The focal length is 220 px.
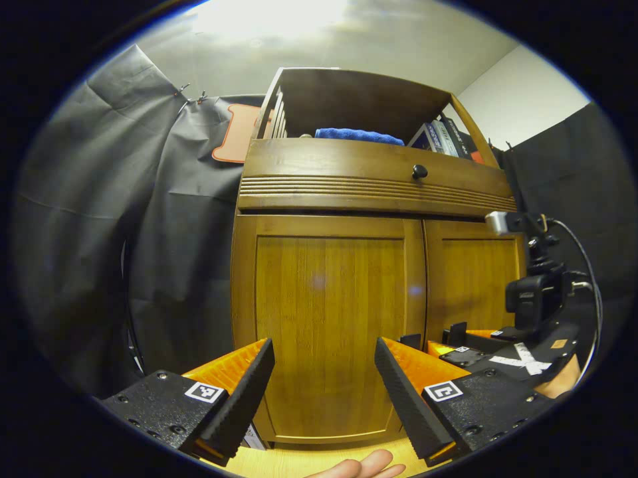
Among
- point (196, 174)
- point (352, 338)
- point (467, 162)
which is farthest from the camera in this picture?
point (196, 174)

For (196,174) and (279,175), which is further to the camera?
(196,174)

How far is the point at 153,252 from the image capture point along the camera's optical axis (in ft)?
1.51

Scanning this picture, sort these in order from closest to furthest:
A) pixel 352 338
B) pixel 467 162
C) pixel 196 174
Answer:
pixel 352 338 < pixel 467 162 < pixel 196 174

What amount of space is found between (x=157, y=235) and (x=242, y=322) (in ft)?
1.75

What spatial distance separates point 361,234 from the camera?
0.16 m

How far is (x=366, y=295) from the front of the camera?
152mm

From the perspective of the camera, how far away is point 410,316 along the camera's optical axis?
0.491 feet

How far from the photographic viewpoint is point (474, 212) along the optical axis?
0.584 ft

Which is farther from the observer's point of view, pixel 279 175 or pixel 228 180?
pixel 228 180

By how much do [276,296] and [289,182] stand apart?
0.340 ft

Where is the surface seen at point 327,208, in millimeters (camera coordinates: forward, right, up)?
(167, 7, 28)

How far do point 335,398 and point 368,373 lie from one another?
0.04 meters

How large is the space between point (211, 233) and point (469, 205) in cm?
60.7

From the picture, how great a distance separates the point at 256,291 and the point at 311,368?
80 mm

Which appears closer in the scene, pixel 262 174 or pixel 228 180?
pixel 262 174

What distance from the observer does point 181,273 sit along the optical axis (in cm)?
49.8

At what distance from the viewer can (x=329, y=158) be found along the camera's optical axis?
0.18 metres

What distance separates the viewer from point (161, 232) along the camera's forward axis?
486 millimetres

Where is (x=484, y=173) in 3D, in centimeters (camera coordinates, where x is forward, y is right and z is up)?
(19.8, 20.8, 9.5)

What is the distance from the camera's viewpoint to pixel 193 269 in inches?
20.47

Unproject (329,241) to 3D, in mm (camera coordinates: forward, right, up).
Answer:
(159, 8, -2)

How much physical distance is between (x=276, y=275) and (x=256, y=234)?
0.04 metres
